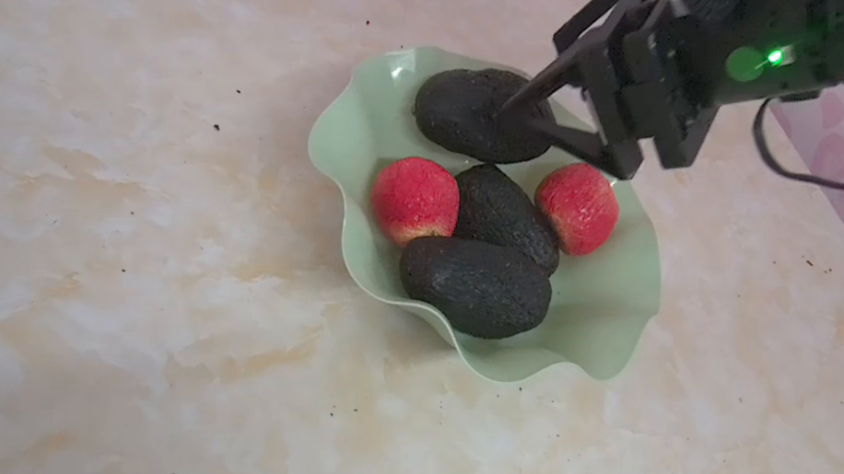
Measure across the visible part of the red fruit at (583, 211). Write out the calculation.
Real size: about 5.2 cm
Edge pixels: (559, 169), (602, 244)
Size in the image = sqrt((602 - 559)^2 + (244 - 169)^2) = 86 px
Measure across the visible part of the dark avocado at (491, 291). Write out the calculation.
Real size: about 9.0 cm
Edge pixels: (401, 274), (548, 303)
Size in the image = sqrt((548 - 401)^2 + (303 - 274)^2) = 150 px
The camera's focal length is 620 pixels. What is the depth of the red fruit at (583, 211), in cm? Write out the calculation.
Depth = focal length * real size / size in the image = 620 * 5.2 / 86 = 37.5 cm
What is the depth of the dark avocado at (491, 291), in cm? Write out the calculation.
Depth = focal length * real size / size in the image = 620 * 9.0 / 150 = 37.2 cm
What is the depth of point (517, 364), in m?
0.336
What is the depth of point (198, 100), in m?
0.378
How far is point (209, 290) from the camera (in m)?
0.326
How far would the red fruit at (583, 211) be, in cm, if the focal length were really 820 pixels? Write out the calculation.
Depth = focal length * real size / size in the image = 820 * 5.2 / 86 = 49.6 cm
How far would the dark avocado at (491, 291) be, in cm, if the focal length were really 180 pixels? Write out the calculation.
Depth = focal length * real size / size in the image = 180 * 9.0 / 150 = 10.8 cm
